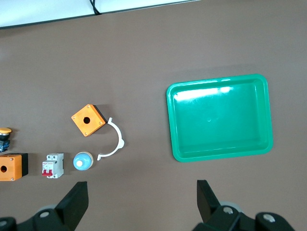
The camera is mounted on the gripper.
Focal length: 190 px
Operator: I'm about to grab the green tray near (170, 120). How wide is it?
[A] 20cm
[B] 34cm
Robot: B
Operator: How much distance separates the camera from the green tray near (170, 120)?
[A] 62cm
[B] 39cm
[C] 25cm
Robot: A
